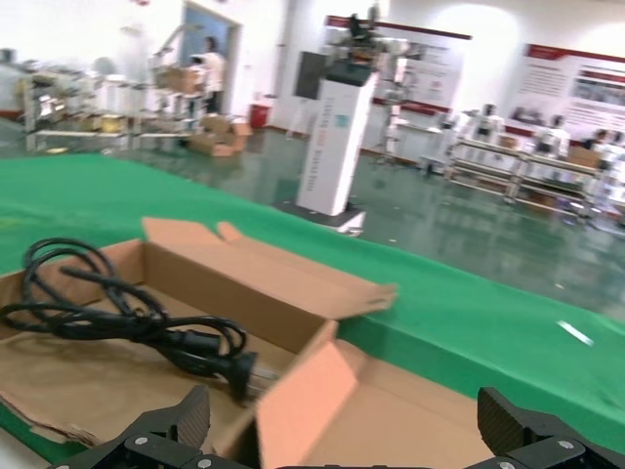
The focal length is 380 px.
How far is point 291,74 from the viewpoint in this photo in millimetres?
6401

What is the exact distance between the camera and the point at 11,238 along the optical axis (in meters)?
0.470

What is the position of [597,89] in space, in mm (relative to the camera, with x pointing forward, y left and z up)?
(5455, -4076, 2126)

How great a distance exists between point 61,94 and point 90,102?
0.931 ft

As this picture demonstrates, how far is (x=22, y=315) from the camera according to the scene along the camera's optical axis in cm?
32.1

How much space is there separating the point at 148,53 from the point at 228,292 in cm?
557.9

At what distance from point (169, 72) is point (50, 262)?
196.31 inches

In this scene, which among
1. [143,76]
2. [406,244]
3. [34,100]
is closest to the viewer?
[406,244]

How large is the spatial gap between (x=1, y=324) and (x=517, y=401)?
471mm

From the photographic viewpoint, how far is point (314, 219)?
2453mm

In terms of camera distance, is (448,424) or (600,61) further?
(600,61)

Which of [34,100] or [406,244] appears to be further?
[34,100]

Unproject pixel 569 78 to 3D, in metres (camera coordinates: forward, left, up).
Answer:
(5.516, -3.722, 2.306)

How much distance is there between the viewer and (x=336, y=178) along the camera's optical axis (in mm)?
2494

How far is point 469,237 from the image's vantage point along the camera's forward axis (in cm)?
373.4

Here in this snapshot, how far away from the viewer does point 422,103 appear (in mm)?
6033

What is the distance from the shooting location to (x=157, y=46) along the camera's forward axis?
5.031 metres

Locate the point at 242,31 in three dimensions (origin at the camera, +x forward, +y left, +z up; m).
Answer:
(6.055, 1.147, 3.267)

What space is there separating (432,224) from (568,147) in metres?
3.342

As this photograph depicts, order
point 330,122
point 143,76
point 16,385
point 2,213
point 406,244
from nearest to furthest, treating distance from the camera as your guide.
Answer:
point 16,385
point 2,213
point 330,122
point 406,244
point 143,76

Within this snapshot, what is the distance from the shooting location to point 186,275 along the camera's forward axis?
16.45 inches

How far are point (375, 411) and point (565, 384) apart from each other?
0.249m

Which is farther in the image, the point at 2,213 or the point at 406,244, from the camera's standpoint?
the point at 406,244
